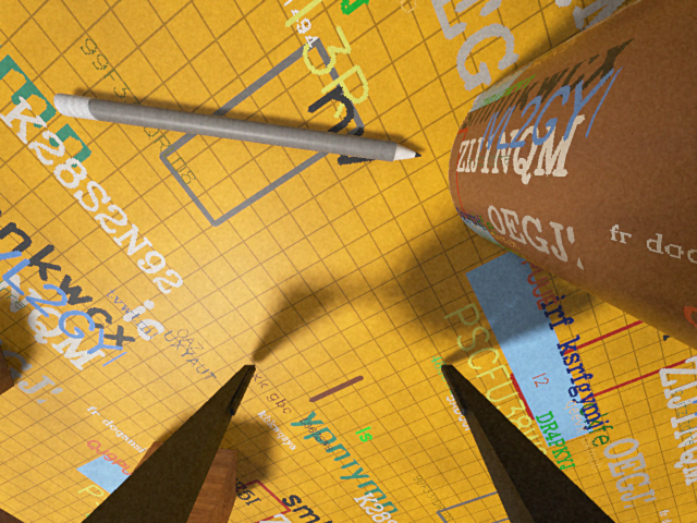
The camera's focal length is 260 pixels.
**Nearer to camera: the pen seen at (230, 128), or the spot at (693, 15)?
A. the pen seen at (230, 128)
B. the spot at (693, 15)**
B.

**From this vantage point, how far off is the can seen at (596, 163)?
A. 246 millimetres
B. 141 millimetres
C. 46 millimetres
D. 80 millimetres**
C.

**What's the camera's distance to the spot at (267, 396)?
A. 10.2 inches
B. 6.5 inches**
B.

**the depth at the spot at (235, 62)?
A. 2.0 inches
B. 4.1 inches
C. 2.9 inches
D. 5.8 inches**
B.

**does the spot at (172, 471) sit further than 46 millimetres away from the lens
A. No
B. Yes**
B.

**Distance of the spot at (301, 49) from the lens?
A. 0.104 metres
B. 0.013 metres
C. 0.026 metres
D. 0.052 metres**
A.

